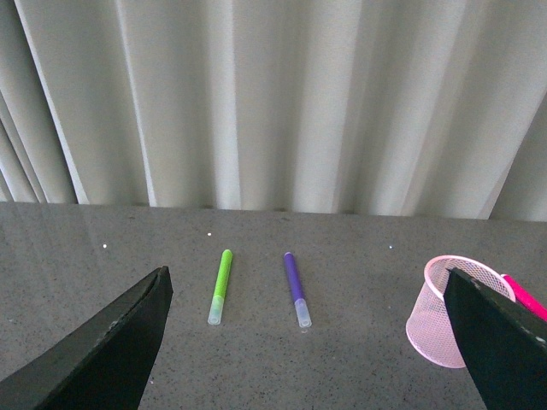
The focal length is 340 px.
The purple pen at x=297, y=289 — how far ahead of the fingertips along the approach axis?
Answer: 27.6 centimeters
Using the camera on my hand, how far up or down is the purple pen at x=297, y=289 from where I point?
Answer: down: 26.2 centimeters
